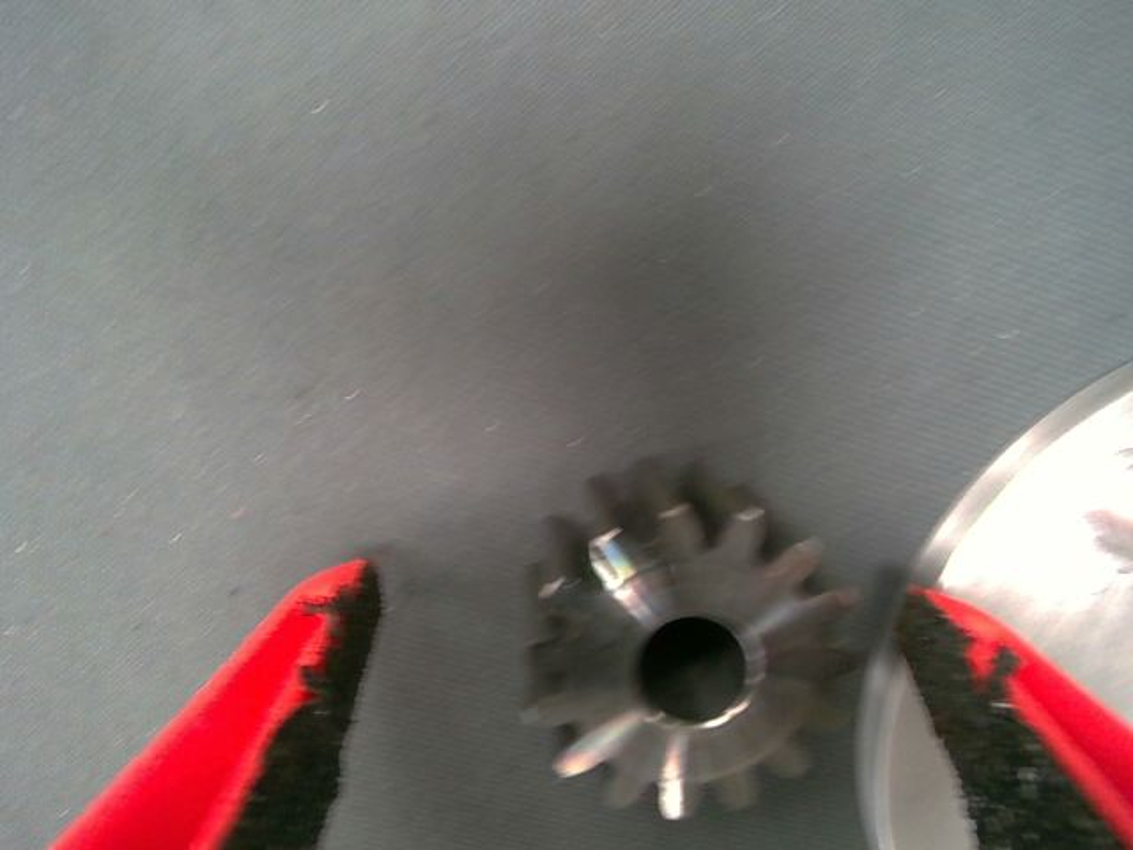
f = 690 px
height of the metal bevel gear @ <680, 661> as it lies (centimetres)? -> roughly 2.4 centimetres
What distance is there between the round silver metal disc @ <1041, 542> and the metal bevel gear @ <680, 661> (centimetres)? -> roughly 5.9 centimetres
